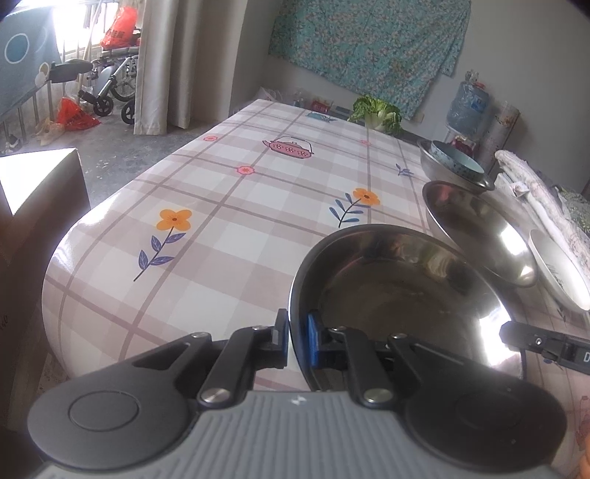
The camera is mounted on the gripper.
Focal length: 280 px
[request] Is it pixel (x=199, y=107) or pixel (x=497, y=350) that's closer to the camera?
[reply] Pixel (x=497, y=350)
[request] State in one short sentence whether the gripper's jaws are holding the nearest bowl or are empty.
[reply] The gripper's jaws are at the rim of the nearest bowl, with one on each side of it.
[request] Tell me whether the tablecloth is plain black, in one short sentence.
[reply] No, the tablecloth is light-coloured with a checked pattern and flowers.
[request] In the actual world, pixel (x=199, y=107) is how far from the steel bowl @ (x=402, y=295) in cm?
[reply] 184.5 centimeters
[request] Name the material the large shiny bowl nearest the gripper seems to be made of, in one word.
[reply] Metal
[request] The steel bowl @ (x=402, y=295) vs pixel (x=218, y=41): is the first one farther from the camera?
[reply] No
